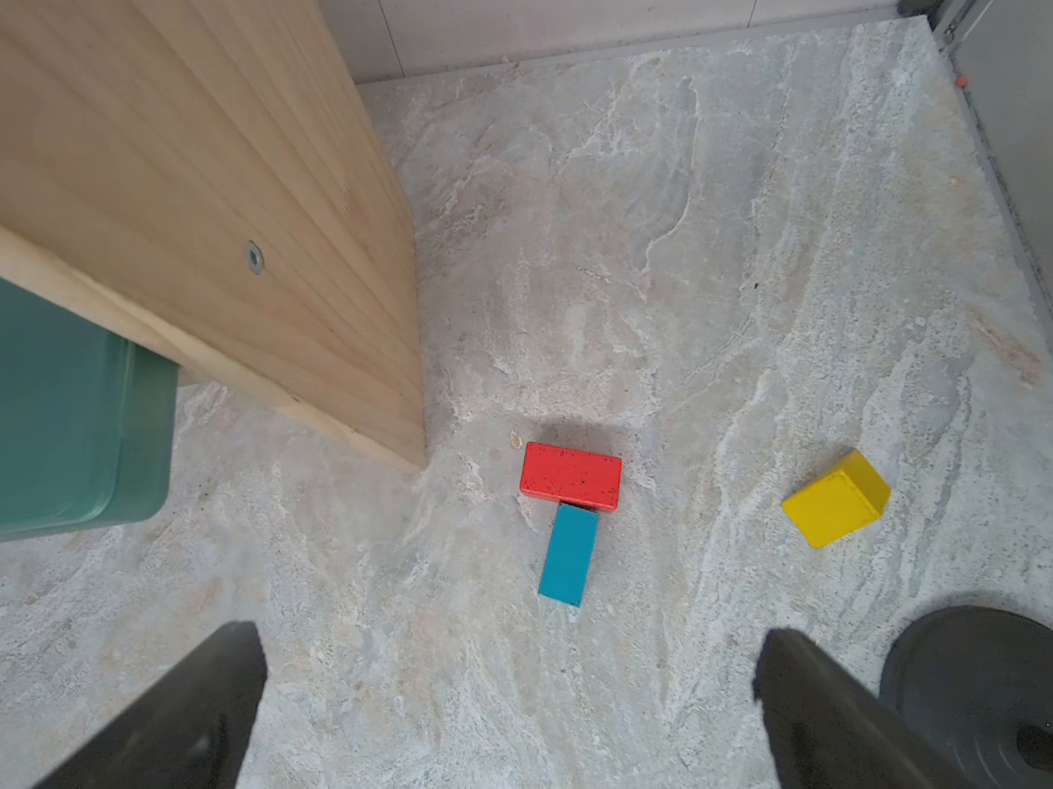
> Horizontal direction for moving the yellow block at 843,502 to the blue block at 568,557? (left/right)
Left
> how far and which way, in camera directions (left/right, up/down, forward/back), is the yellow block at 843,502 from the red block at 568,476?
Right: 154 mm / down: 10 mm / back: 17 mm
